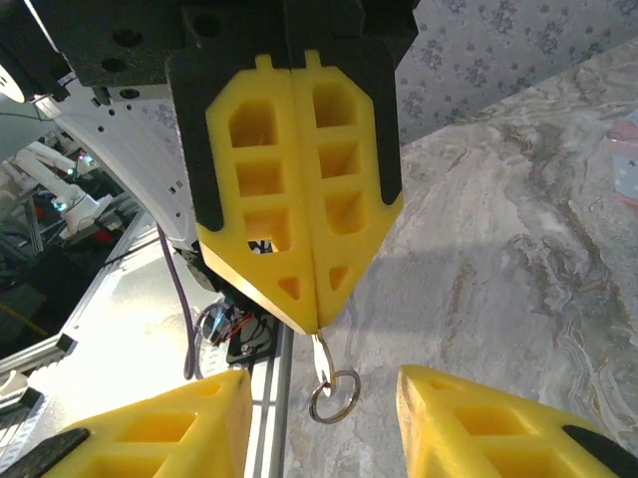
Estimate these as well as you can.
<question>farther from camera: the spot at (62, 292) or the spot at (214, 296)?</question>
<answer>The spot at (62, 292)</answer>
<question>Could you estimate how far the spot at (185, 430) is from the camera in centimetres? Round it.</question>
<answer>Approx. 7 cm</answer>
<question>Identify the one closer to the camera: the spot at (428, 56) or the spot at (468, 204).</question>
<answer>The spot at (468, 204)</answer>
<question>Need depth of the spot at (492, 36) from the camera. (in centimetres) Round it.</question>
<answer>Approx. 62 cm</answer>
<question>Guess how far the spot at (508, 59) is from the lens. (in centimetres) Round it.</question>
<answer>Approx. 64 cm</answer>
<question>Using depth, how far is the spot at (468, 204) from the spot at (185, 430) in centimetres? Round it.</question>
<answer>Approx. 47 cm</answer>
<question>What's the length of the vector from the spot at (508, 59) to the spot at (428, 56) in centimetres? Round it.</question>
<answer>Approx. 14 cm</answer>
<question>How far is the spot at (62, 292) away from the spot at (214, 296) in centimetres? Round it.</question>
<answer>Approx. 288 cm</answer>
